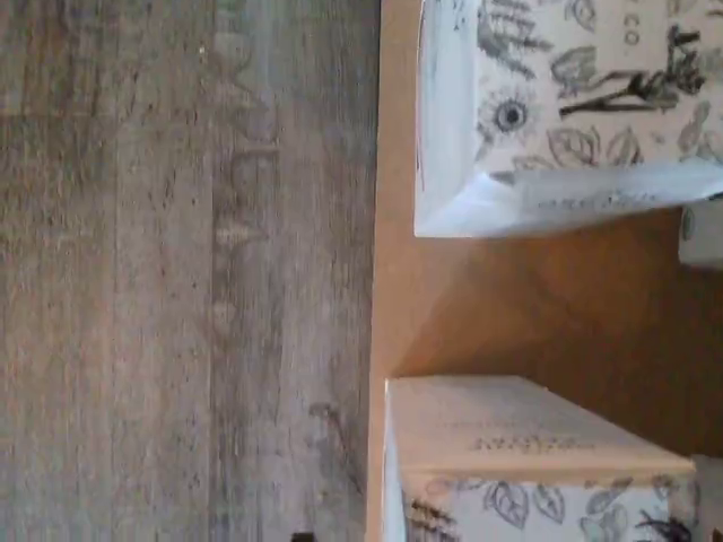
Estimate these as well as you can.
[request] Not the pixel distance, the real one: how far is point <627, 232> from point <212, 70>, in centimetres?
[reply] 24.7cm.
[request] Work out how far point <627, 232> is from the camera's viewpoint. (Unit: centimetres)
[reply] 33.0cm.
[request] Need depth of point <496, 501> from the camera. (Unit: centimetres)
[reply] 14.1cm.
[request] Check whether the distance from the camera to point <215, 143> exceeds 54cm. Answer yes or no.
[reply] No.
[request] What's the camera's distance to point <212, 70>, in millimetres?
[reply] 398mm.
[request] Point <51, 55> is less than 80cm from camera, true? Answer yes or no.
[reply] Yes.
